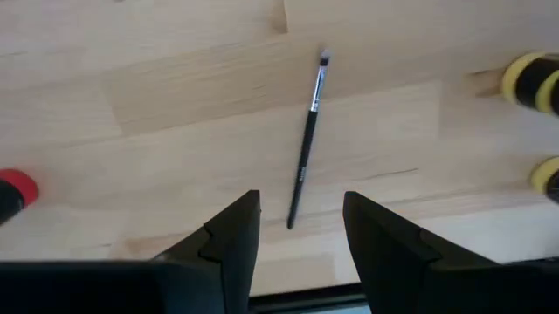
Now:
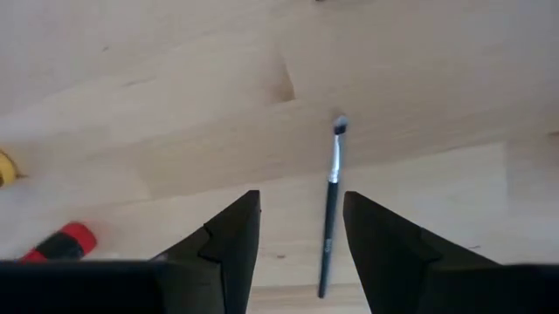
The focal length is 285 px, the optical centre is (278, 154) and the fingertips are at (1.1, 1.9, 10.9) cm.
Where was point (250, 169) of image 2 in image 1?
[234, 101]
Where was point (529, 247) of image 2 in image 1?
[449, 169]
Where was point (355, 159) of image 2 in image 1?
[331, 90]
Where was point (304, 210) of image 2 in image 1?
[282, 142]
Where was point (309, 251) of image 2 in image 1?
[281, 183]
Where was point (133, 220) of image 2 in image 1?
[92, 163]
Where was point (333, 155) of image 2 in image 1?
[315, 86]
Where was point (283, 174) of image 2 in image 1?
[266, 106]
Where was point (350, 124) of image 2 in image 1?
[333, 57]
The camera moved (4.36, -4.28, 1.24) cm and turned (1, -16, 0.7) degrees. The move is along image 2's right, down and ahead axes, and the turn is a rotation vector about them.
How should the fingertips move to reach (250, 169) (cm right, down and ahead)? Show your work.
Match in image 1: (234, 101)
Lens distortion: small
Without the rotation = (234, 101) rotated by (-1, 16, -0.7) degrees = (314, 106)
Shift in x = 314 - 250 = 64 px
Pixels from centre = 314 - 278 = 36 px
Depth = (focal length * move right - pixels from centre * move ahead) / shift = (285 * 4.36 - 36 * 1.24) / 64 = (1242.6 - 44.64) / 64 = 1197.96 / 64 = 18.7 cm
Right of the camera = (x - centre x) * depth / focal length = (250 - 278) * 18.7 / 285 = -1.8 cm
Down from the camera = (y - centre y) * depth / focal length = (169 - 154) * 18.7 / 285 = 1.0 cm
From the fingertips = (right, down, depth) - fingertips = (-1.8, 1.0, 18.7) - (1.1, 1.9, 10.9) = (-2.9, -0.9, 7.8) cm
Between the fingers? no
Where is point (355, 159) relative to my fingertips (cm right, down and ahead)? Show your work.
Match in image 1: (331, 90)
Lens distortion: small
Without the rotation = (331, 90) rotated by (-1, 16, -0.7) degrees = (419, 88)
Shift in y = 88 - 159 = -71 px
Pixels from centre = 88 - 154 = -66 px
Depth = (focal length * move down - pixels from centre * move ahead) / shift = (285 * (-4.28) - (-66) * 1.24) / (-71) = (-1219.8 - (-81.84)) / (-71) = -1137.96 / (-71) = 16.0 cm
Right of the camera = (x - centre x) * depth / focal length = (355 - 278) * 16.0 / 285 = 4.3 cm
Down from the camera = (y - centre y) * depth / focal length = (159 - 154) * 16.0 / 285 = 0.3 cm
From the fingertips = (right, down, depth) - fingertips = (4.3, 0.3, 16.0) - (1.1, 1.9, 10.9) = (3.2, -1.6, 5.1) cm
Between the fingers? no
